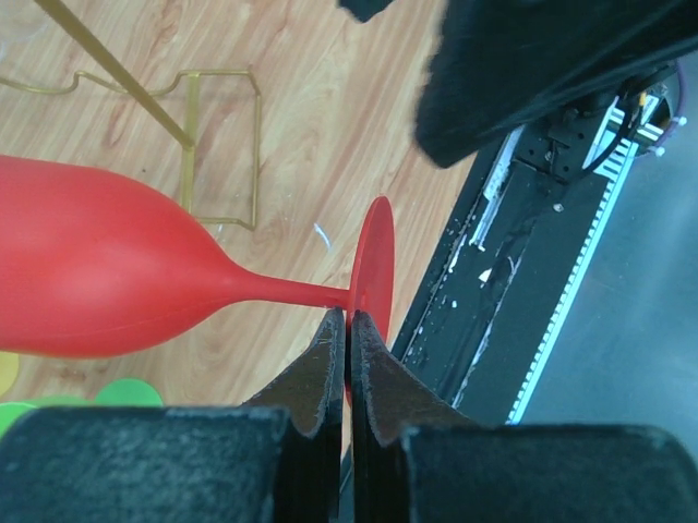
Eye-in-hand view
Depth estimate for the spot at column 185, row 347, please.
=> 0.474 m
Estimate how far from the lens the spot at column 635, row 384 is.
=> 0.467 m
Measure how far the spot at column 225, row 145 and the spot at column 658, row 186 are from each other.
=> 0.459 m
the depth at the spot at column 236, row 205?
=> 0.491 m
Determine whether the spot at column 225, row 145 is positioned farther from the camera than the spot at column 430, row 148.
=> yes
